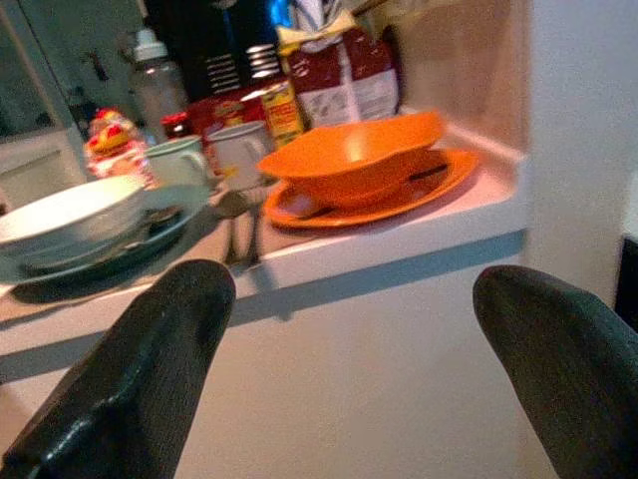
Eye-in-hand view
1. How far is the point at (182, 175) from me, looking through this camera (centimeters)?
That's 54.6 cm.
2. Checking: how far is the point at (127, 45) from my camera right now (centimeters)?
About 69.5 cm.
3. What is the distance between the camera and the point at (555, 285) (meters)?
Depth: 0.077 m.
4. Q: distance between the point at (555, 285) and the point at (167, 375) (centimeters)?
About 7.2 cm apart.
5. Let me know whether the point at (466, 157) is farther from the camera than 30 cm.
yes
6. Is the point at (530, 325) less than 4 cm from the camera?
no
